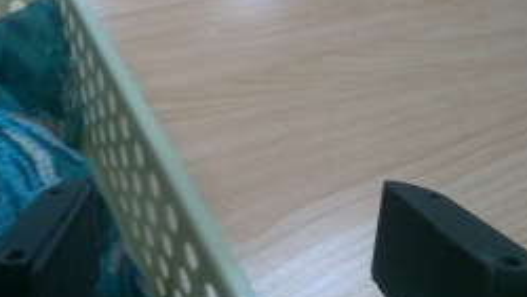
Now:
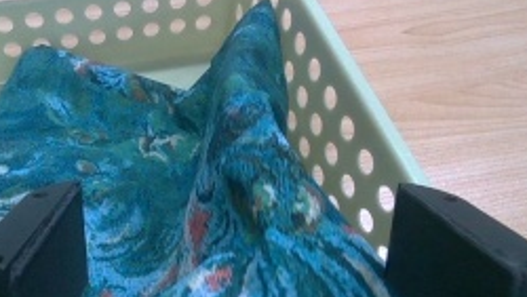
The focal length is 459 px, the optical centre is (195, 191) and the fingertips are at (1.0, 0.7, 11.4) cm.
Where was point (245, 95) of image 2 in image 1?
out of view
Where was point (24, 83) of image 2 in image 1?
out of view
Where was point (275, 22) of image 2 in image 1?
[53, 9]
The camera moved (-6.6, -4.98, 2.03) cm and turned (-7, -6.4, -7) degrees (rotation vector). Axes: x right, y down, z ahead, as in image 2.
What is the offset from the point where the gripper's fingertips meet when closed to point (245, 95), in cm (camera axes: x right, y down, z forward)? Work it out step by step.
In image 1: out of view, so can't triangulate
Estimated depth ≈ 12.9 cm
Right of the camera = (x − centre x) × depth ÷ focal length = (245 − 195) × 12.9 ÷ 459 = 1.4 cm
Down from the camera = (y − centre y) × depth ÷ focal length = (95 − 191) × 12.9 ÷ 459 = -2.7 cm
Offset = (right, down, depth) − fingertips = (1.4, -2.7, 12.9) − (1.0, 0.7, 11.4) = (0.4, -3.4, 1.5) cm
Between the fingers? no
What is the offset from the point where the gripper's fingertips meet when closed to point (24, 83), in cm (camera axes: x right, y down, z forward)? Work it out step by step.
In image 1: out of view, so can't triangulate
Estimated depth ≈ 22.8 cm
Right of the camera = (x − centre x) × depth ÷ focal length = (24 − 195) × 22.8 ÷ 459 = -8.5 cm
Down from the camera = (y − centre y) × depth ÷ focal length = (83 − 191) × 22.8 ÷ 459 = -5.4 cm
Offset = (right, down, depth) − fingertips = (-8.5, -5.4, 22.8) − (1.0, 0.7, 11.4) = (-9.5, -6.1, 11.4) cm
Between the fingers? no
